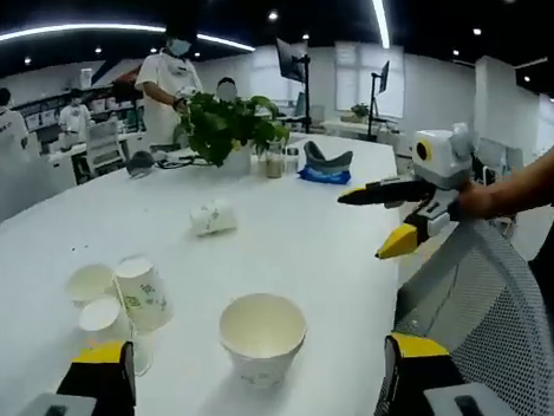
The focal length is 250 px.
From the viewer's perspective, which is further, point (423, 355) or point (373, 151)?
point (373, 151)

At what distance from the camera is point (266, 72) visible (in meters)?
5.499

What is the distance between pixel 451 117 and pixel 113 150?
608.7 cm

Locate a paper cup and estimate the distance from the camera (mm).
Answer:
(264,338), 178 mm

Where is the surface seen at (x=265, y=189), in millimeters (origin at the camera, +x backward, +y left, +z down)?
(-755, 35, -56)

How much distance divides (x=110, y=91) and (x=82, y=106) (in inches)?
71.70

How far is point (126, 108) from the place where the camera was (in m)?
4.327

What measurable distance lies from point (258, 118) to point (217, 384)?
754 millimetres

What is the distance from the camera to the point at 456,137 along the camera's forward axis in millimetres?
229

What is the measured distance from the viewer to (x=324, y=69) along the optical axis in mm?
5218

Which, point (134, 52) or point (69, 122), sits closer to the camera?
point (69, 122)

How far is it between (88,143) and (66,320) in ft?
9.223

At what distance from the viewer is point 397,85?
15.417 ft

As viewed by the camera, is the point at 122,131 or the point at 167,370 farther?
the point at 122,131

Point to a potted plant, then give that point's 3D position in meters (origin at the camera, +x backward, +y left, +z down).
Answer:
(228,125), at (-0.749, 0.149, -0.260)

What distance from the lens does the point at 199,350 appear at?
0.832ft

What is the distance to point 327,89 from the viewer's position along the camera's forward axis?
5.342 metres

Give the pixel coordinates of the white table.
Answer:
[275, 244]

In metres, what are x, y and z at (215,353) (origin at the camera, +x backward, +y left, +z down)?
(-0.252, 0.070, 0.171)

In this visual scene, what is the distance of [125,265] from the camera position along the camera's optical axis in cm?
26.3
